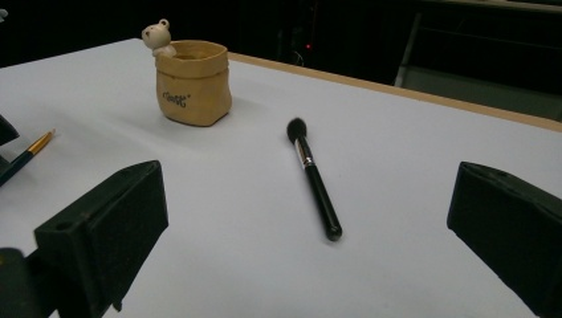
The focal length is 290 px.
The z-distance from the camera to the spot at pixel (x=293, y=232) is 20.4 cm.
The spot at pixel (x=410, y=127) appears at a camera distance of 33.7 cm.
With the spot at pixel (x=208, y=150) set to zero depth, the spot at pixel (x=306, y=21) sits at 165.5 cm.
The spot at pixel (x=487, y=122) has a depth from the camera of 35.6 cm.
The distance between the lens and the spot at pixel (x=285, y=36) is 187.8 cm.
